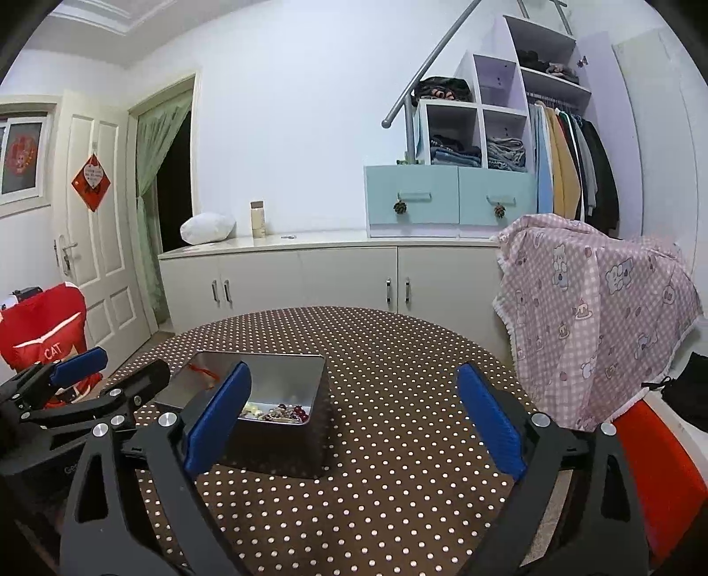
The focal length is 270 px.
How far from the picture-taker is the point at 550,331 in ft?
2.210

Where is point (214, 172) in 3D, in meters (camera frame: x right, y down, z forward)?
(-0.844, -0.714, 1.411)

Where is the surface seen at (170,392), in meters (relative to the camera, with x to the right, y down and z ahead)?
(-0.155, 0.087, 0.182)

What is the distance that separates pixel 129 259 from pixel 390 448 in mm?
2330

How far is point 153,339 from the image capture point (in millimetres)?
1825

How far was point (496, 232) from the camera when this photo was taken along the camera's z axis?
3.251 ft

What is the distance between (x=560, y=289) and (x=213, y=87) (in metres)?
2.085

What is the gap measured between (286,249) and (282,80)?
1069mm

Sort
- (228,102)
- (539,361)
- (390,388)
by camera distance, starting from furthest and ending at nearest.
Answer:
(228,102)
(539,361)
(390,388)

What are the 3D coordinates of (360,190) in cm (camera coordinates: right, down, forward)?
(4.0, -51.2, 135.4)

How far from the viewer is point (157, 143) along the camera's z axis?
4.942 ft

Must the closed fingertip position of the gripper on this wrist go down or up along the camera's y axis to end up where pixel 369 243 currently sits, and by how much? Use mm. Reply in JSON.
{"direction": "up", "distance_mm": 204}

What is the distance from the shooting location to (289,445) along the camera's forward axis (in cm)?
16.8

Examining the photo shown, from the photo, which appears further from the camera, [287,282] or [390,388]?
[287,282]

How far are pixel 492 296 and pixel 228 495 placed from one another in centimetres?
105.3

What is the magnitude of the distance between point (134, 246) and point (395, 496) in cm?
242.7

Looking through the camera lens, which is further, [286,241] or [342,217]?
[342,217]

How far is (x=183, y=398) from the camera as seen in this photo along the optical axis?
19.1 centimetres

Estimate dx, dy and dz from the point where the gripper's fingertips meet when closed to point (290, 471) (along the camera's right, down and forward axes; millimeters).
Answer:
(-51, 108, 50)

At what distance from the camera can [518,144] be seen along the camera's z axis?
3.023ft

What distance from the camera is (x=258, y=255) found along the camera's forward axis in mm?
1040

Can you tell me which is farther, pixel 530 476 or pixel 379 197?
pixel 379 197

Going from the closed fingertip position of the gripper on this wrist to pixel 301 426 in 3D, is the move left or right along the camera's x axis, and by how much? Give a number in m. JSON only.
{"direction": "left", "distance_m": 0.035}

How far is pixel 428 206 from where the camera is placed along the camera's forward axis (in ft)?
3.305

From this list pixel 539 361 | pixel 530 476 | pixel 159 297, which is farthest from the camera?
pixel 159 297

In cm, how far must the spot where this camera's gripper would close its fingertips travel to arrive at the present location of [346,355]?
24.6

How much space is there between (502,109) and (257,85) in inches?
52.48
